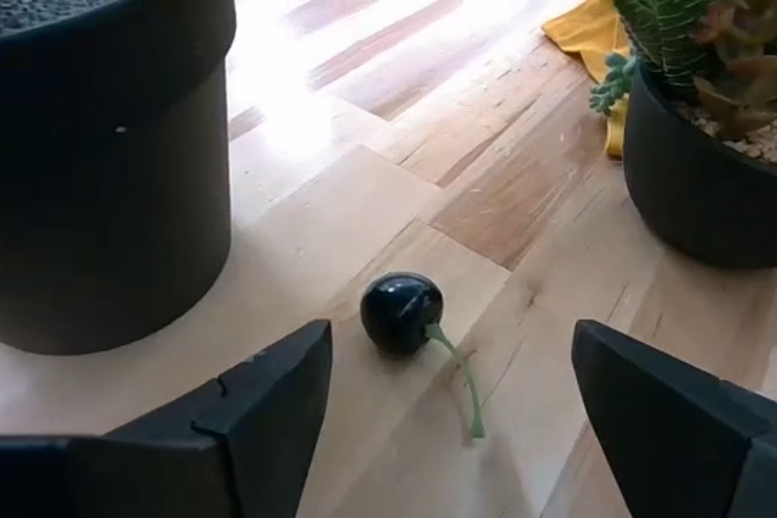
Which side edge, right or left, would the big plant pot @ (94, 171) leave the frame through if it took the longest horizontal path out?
Right.
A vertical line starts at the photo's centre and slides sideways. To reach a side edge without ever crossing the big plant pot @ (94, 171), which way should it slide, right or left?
Right.
